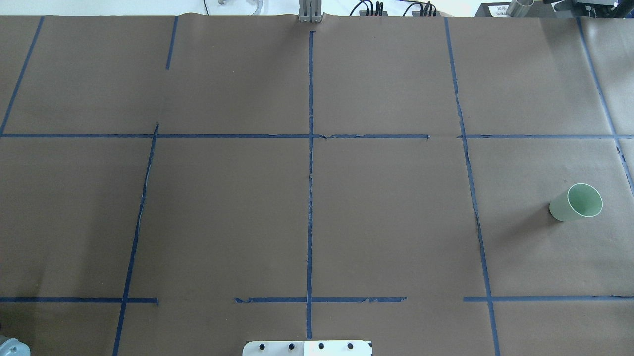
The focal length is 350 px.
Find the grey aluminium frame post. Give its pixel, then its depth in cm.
(309, 11), 99.4 cm
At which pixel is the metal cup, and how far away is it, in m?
(517, 8), 1.074 m
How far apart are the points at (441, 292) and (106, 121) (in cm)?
92.8
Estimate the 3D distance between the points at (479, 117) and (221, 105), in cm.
69.0
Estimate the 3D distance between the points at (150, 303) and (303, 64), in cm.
71.3
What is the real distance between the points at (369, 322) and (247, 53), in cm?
77.4
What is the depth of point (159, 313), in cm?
74.1
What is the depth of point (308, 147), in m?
0.89
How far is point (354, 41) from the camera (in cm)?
100.8
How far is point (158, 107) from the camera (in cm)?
92.7
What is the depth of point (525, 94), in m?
0.94
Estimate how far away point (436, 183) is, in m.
0.85
